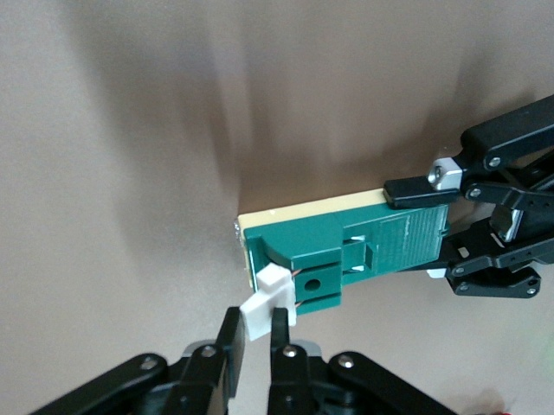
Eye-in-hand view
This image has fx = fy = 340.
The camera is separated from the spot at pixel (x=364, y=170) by 20.4 centimeters.
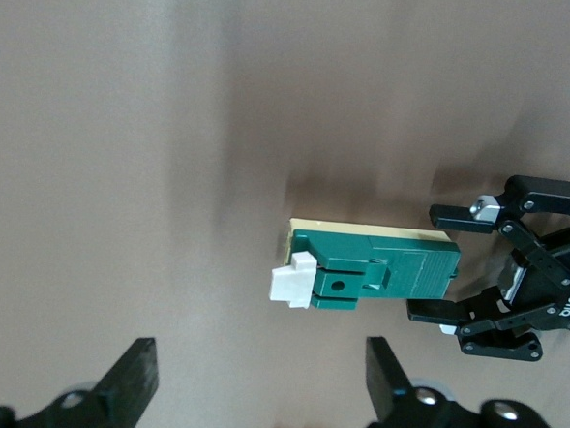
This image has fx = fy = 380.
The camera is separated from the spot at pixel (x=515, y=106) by 24.3 centimeters.
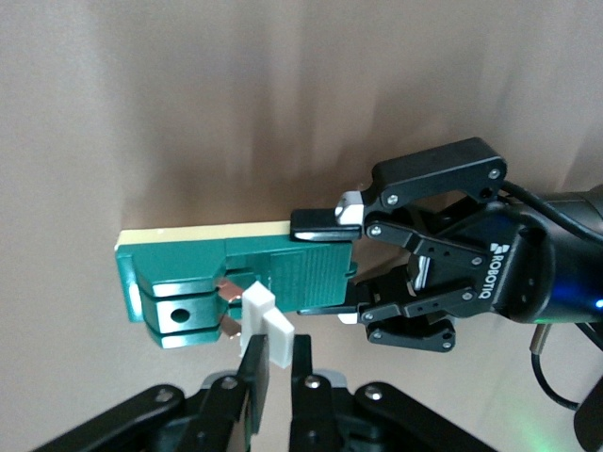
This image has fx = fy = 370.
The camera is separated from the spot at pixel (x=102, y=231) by 19.0 centimeters.
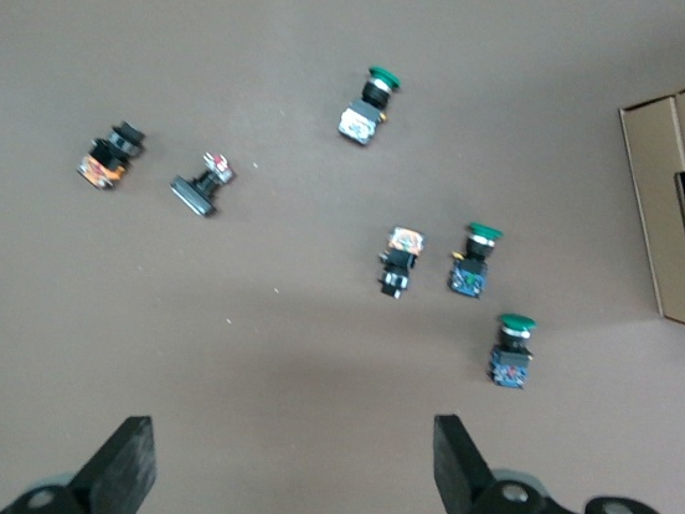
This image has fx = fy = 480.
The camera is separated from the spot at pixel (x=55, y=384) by 57.2 centimeters.
